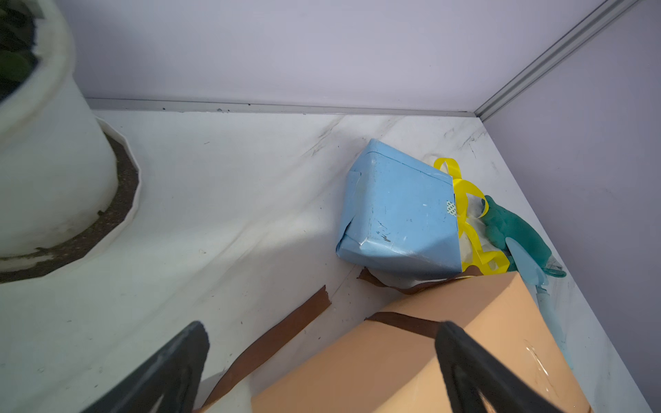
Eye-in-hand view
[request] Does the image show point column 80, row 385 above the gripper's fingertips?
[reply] no
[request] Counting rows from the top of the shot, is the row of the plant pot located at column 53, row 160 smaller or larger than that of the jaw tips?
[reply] smaller
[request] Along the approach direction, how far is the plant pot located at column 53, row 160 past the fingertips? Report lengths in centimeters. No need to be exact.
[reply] 8 centimetres
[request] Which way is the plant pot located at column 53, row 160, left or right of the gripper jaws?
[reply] left
